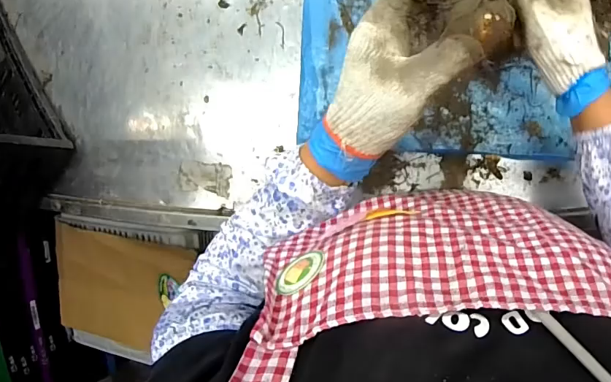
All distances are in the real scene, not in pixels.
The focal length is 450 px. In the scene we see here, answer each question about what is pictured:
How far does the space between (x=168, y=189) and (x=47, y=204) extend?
0.24 m

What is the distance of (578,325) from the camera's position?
193 millimetres

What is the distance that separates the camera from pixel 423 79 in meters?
0.27

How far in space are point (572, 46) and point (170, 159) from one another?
1.636 feet

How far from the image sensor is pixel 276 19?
532 mm

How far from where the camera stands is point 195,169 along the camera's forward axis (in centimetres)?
58.4

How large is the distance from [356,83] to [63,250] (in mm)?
920

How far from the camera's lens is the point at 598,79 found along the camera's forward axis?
298 mm

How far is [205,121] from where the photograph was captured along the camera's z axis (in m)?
0.57

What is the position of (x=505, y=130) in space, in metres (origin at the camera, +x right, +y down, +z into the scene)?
(0.228, -0.066, 0.476)

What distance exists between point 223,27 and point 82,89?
26.2 cm

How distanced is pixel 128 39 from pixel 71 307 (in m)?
0.72

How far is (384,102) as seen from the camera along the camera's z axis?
27.7 centimetres

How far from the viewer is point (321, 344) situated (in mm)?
218

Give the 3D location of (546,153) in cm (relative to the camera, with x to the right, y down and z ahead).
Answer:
(27.6, -3.7, 46.4)

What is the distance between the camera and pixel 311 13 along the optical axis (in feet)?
1.69

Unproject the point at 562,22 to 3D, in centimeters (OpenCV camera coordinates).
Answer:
(19.8, -12.7, 29.0)
